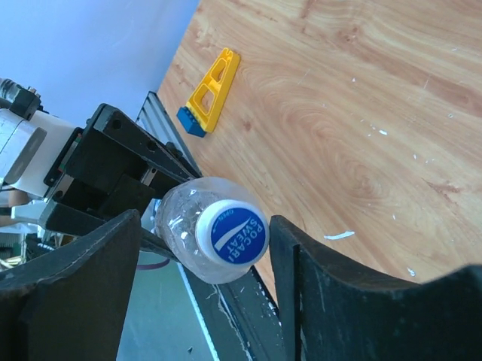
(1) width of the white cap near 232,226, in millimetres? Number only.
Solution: 31
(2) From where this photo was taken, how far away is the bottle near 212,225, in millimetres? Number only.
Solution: 135
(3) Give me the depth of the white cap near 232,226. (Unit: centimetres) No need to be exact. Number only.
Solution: 14
